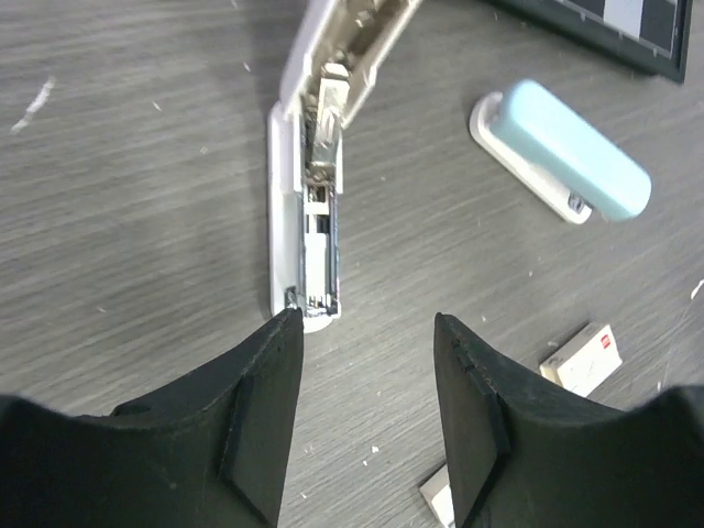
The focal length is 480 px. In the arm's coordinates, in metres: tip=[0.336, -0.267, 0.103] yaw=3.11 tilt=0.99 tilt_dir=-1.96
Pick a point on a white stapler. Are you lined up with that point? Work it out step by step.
White stapler: pixel (350, 30)
Going straight down, the gripper lands at: (286, 308)
Gap right in the picture ≈ 0.000 m
Gap up in the picture ≈ 0.100 m
Picture right, in the arm's axes = (cos(yaw), sin(yaw)) = (cos(3.11), sin(3.11)) = (-1.000, 0.032)
Picture up, in the arm's axes = (-sin(yaw), cos(yaw)) = (-0.032, -1.000)
Move = gap right · picture right + gap up · picture up = 0.000 · (-1.000, 0.032) + 0.100 · (-0.032, -1.000) = (-0.003, -0.100) m
Target = tip + move = (0.336, -0.267) + (-0.003, -0.100) = (0.333, -0.367) m
Length of the move = √((-0.003)² + (-0.100)²) = 0.100 m
Lined up (within 0.02 m)? 0.100 ≥ 0.02, so no
